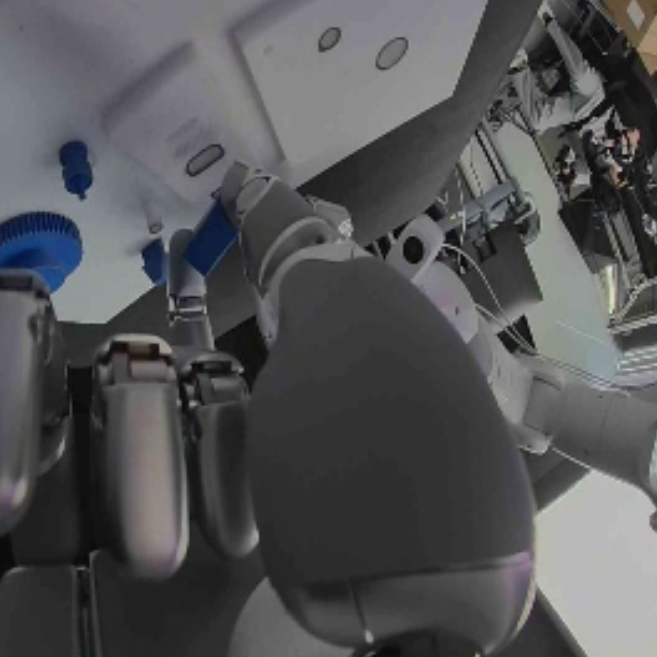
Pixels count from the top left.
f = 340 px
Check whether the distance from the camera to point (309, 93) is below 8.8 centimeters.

nope

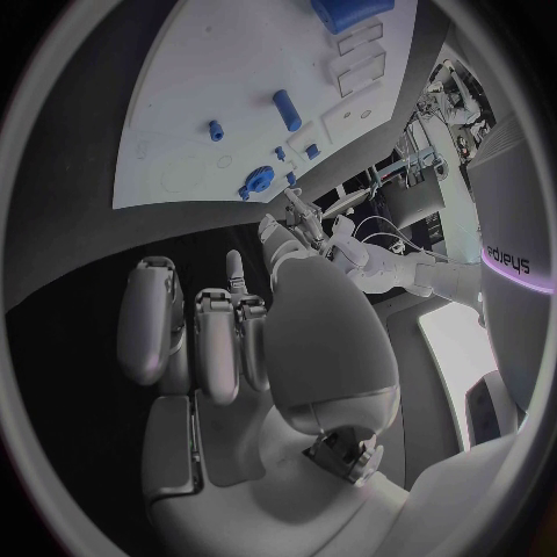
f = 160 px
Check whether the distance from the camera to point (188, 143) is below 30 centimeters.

yep

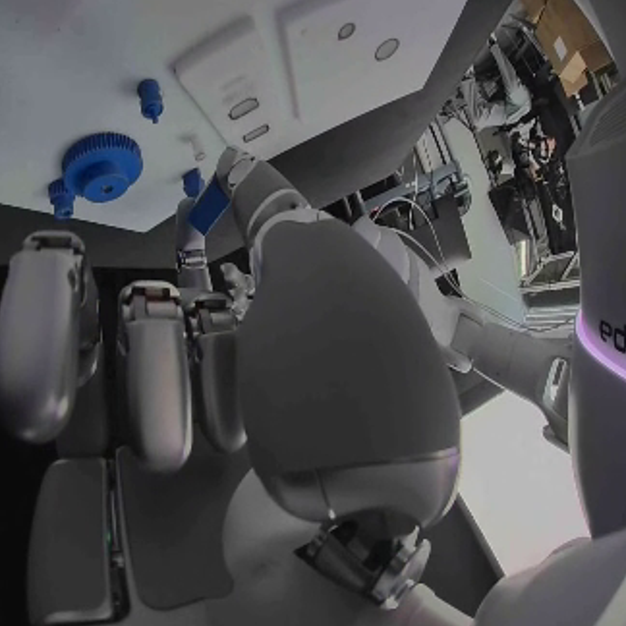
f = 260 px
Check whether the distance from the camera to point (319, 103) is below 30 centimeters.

yep

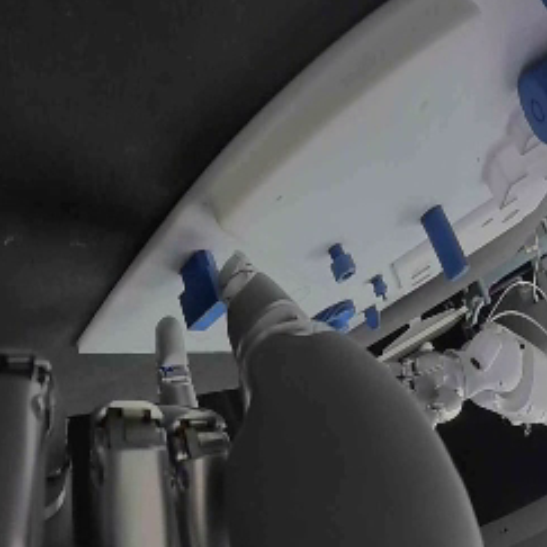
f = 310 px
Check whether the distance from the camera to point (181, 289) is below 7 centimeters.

nope

